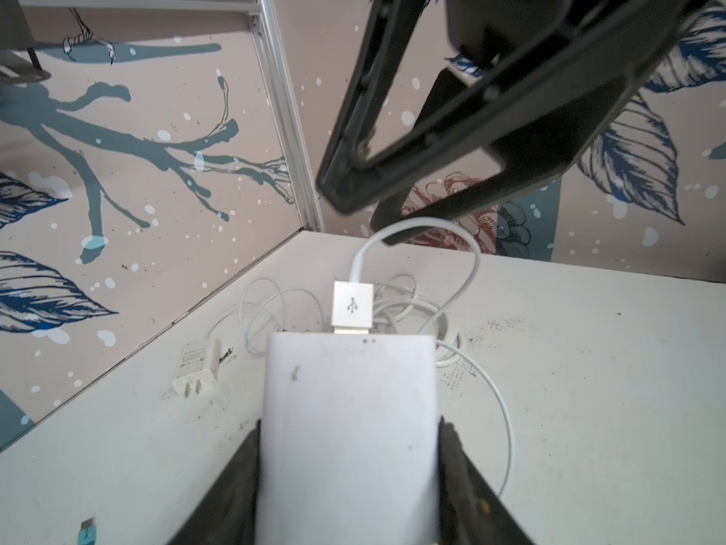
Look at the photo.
measured depth of the plug at x=351, y=427	79 mm
measured depth of the white USB connector at x=352, y=305	93 mm
measured depth of the spot at pixel x=629, y=410	279 mm
measured depth of the spot at pixel x=654, y=178	422 mm
measured depth of the spot at pixel x=164, y=291	508 mm
measured depth of the spot at pixel x=673, y=308	364 mm
the spot at pixel x=16, y=496 distance from lens	288 mm
camera depth of the spot at pixel x=82, y=149	394 mm
